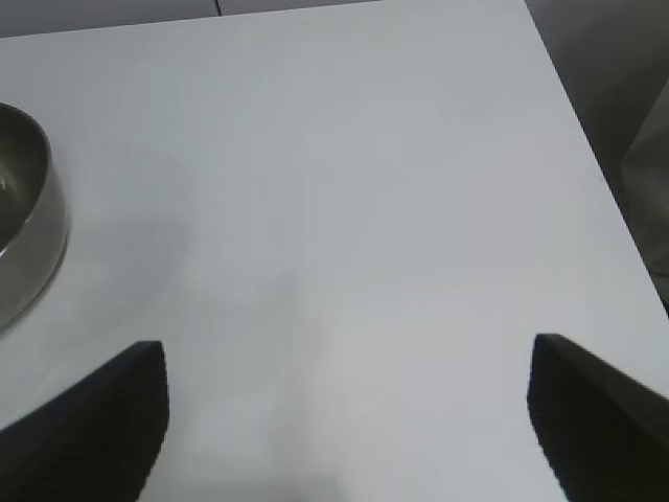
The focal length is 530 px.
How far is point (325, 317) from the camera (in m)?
0.359
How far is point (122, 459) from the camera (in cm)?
10.0
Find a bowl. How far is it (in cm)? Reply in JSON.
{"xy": [33, 211], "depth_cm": 33.8}
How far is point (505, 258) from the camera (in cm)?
38.4
